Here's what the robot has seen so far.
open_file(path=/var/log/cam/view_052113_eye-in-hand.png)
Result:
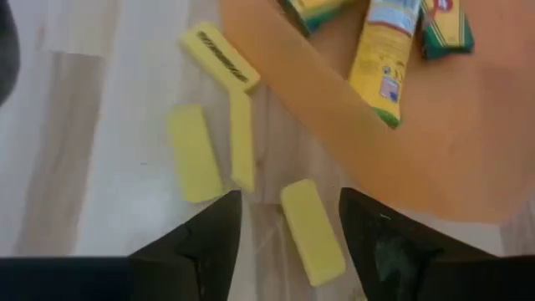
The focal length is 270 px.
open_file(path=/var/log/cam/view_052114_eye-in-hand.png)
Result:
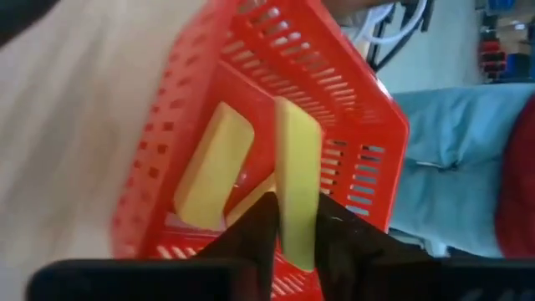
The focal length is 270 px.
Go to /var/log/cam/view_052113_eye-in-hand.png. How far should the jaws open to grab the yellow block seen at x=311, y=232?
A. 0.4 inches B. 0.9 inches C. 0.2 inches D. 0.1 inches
B. 0.9 inches
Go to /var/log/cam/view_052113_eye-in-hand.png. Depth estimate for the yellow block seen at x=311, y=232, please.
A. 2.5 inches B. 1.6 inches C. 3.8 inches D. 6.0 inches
D. 6.0 inches
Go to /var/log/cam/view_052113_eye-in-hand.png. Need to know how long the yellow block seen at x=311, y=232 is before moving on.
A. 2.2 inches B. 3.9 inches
A. 2.2 inches
